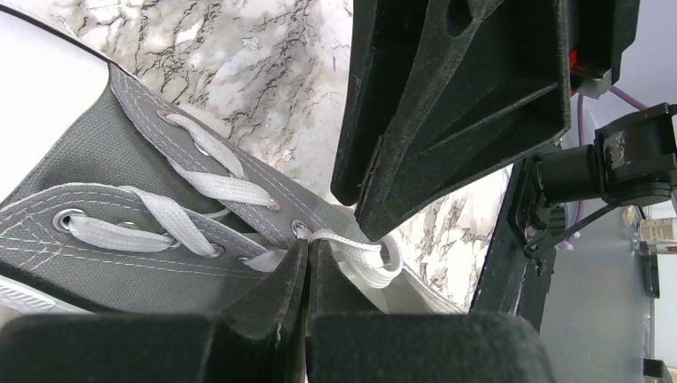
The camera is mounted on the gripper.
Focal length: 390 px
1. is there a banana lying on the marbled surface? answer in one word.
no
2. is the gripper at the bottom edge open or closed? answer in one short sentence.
the gripper at the bottom edge is closed.
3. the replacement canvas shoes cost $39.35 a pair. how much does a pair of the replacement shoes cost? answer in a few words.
$39.35 a pair
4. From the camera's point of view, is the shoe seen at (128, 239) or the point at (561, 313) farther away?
point at (561, 313)
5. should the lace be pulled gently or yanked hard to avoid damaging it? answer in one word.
gently
